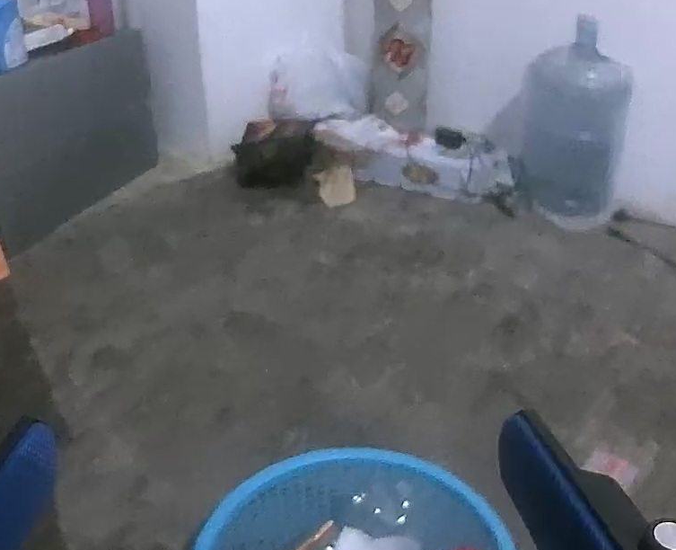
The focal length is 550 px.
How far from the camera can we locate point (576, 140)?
1077 mm

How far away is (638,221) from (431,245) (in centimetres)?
54.6

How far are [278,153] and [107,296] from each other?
1.663ft

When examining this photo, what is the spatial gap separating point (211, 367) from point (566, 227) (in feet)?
2.673

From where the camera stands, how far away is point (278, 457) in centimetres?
64.7

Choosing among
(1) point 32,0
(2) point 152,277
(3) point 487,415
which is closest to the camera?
(3) point 487,415

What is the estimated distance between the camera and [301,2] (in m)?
1.398

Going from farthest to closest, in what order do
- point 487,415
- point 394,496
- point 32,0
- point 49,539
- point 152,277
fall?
point 32,0, point 152,277, point 487,415, point 49,539, point 394,496

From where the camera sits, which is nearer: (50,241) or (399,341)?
(399,341)

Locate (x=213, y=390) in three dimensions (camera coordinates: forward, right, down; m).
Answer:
(0.740, -0.171, 0.160)

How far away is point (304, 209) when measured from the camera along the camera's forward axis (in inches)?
46.99

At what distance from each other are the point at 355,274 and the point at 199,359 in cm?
32.6

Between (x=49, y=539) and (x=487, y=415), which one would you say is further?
(x=487, y=415)

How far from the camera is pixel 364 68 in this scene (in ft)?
4.684

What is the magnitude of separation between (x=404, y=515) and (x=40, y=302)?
0.780 metres

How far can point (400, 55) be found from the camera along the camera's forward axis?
1.302 metres

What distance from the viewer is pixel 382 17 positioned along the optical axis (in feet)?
4.174

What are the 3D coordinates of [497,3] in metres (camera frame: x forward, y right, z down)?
(1.198, 0.405, -0.656)

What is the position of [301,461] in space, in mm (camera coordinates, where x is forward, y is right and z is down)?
(424, -27, 149)

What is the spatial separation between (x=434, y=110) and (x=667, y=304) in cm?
83.4

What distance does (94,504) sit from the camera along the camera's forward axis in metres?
0.569

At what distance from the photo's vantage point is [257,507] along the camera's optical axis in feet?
1.324

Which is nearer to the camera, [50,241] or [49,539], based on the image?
[49,539]
